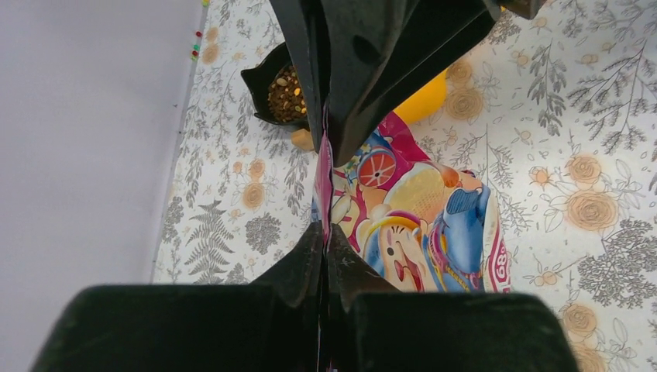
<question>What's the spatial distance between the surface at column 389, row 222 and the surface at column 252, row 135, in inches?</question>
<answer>15.3</answer>
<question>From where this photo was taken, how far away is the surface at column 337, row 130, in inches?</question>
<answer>4.6</answer>
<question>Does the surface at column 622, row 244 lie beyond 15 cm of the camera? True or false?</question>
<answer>True</answer>
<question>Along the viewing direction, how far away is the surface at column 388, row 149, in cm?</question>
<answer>17.8</answer>
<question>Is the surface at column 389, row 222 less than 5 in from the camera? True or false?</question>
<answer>False</answer>
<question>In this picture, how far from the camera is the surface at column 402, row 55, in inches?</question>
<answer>4.1</answer>
